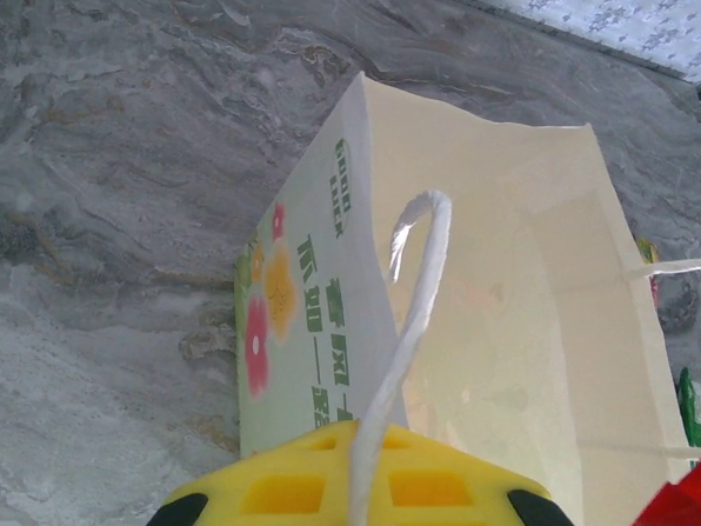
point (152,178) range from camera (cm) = 38.4
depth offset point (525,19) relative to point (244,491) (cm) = 58.1
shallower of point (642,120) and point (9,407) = point (9,407)
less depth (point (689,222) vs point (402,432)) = point (402,432)
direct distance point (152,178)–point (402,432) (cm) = 36.4
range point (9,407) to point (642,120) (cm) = 83.7
